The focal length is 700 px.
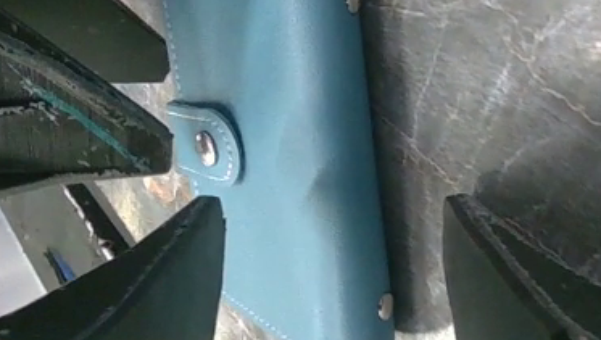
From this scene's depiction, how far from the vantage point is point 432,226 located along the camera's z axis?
16.0 centimetres

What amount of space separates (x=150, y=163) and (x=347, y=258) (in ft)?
0.198

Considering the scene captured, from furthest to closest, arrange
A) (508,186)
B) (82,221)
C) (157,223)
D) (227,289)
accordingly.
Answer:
(82,221)
(157,223)
(227,289)
(508,186)

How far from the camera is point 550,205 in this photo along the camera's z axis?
0.132 m

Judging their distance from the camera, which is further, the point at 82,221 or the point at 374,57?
the point at 82,221

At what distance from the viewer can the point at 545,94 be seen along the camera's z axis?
0.410 ft

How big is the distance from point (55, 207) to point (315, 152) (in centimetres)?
28.0

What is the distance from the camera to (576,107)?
12.1 centimetres

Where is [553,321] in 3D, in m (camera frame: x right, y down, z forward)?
(0.029, 0.017, 0.080)

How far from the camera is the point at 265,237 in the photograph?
18.3 centimetres

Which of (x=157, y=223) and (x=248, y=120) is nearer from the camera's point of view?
(x=248, y=120)

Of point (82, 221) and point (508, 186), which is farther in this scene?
point (82, 221)

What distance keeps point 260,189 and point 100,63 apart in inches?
2.96

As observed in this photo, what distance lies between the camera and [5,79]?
164mm

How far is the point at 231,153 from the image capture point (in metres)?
0.181

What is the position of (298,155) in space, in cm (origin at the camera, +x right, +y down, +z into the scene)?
(0.0, -0.4, 16.2)

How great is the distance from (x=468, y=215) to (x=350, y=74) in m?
0.044

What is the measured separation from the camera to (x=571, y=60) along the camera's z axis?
119 millimetres

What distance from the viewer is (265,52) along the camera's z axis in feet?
0.527

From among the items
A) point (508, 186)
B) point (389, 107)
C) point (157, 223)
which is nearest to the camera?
point (508, 186)

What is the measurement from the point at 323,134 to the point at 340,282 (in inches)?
1.40

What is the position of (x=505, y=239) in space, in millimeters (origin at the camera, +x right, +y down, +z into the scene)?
(33, 11, 113)

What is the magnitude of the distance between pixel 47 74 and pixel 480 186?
102mm
